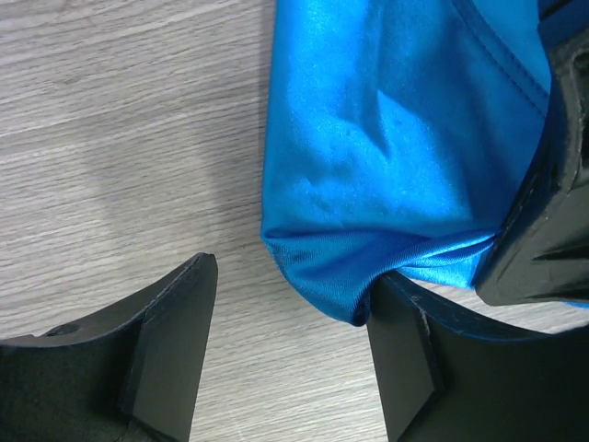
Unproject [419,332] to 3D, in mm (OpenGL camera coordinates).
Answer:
(29, -25, -84)

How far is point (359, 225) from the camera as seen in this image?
6.02 inches

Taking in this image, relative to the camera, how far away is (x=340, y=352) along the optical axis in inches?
7.10

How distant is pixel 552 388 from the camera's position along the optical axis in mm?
46

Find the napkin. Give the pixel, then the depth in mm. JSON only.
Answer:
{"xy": [386, 138], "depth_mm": 148}

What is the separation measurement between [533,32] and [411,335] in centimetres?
13.1

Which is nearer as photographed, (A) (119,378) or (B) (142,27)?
(A) (119,378)

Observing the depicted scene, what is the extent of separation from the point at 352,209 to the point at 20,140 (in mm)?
141

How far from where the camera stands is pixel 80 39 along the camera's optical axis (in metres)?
0.141

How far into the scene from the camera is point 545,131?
0.113 meters

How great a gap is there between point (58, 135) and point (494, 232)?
0.186 m

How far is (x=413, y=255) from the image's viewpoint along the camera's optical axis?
5.80 inches

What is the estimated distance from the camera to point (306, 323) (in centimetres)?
17.5

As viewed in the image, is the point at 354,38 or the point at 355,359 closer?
the point at 354,38

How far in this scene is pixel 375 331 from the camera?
125 mm

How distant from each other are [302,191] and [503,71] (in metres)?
0.095

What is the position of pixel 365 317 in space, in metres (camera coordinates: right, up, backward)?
(0.028, -0.037, -0.142)

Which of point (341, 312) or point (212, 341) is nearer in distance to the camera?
point (341, 312)
